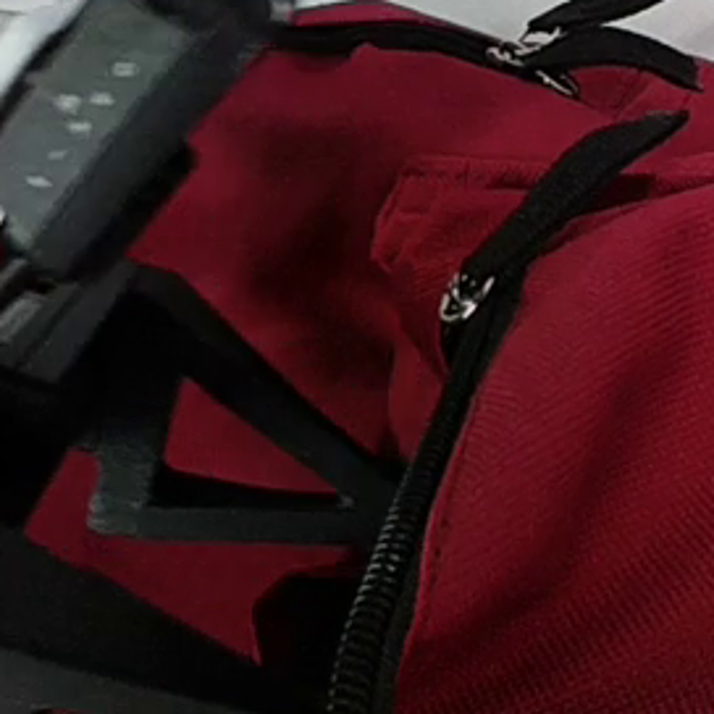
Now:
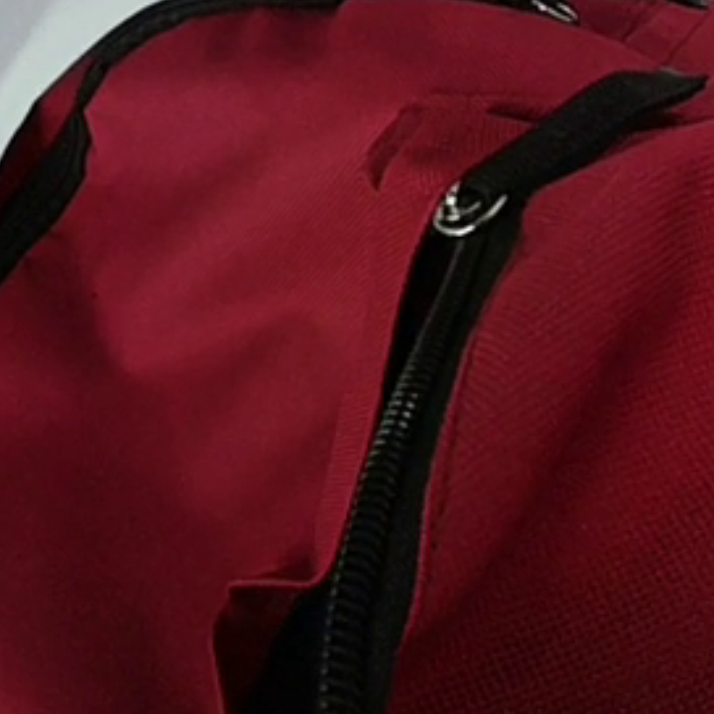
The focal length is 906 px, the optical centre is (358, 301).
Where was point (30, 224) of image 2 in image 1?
hidden
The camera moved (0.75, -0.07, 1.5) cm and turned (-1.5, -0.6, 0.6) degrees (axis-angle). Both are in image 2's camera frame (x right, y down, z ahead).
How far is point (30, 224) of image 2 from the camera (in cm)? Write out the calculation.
Match in image 1: hidden, so can't triangulate
Depth by eye ~ 29.8 cm
